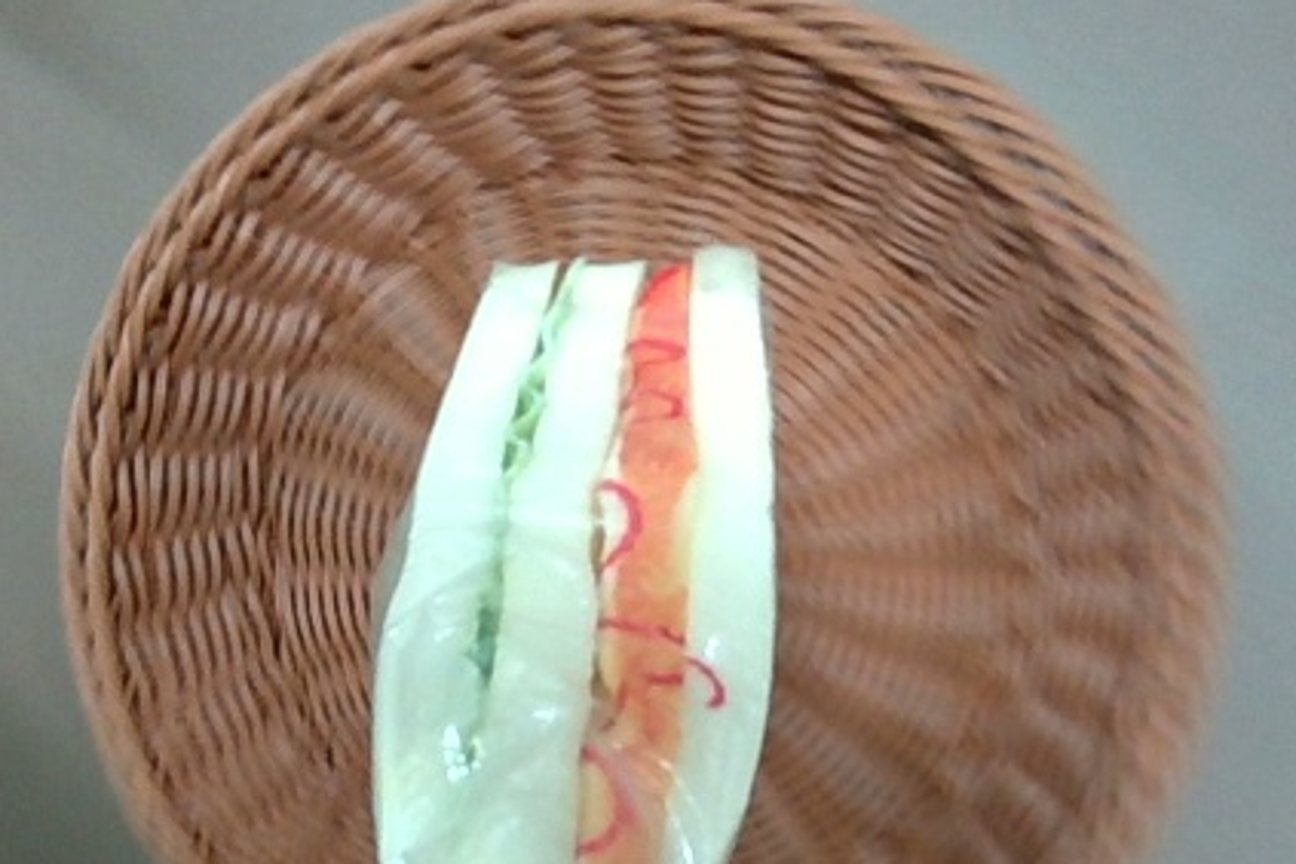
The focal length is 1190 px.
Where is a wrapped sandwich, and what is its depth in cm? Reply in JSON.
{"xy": [577, 715], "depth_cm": 14.1}
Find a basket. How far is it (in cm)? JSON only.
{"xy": [969, 519], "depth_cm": 32.2}
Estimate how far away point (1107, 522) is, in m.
0.291
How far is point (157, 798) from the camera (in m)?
0.323
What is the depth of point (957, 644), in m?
0.327
